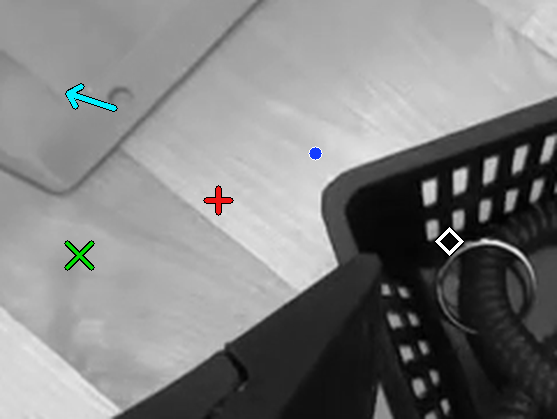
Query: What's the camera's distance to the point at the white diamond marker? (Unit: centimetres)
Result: 18.5 cm
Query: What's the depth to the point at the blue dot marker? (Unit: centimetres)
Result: 20.3 cm
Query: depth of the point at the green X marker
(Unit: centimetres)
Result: 20.7 cm
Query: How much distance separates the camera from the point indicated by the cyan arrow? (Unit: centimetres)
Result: 21.7 cm
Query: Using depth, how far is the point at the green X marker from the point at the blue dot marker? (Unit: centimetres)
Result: 6.5 cm
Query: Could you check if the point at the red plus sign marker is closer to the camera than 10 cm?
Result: No
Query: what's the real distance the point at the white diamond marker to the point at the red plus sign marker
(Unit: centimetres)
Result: 6.1 cm
